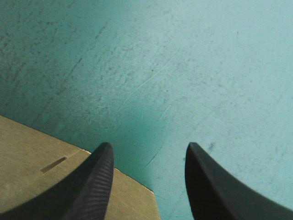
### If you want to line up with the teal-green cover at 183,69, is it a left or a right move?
Right!

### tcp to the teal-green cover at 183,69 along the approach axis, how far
I'd say 18 cm.

